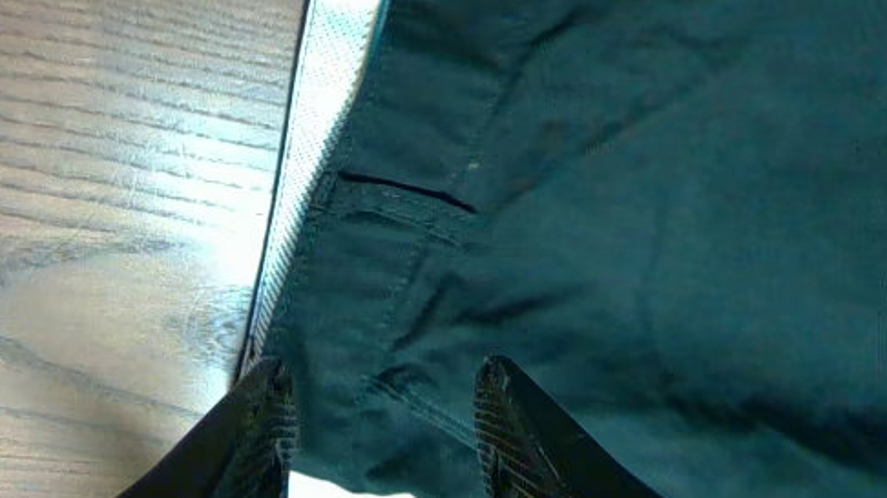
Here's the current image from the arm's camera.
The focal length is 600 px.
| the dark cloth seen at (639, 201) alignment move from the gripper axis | 9 centimeters right; 2 centimeters down. |
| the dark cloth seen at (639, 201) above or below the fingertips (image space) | Above. |
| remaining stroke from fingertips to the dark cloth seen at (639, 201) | 10 centimeters. |
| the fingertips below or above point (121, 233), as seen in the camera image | Below. |
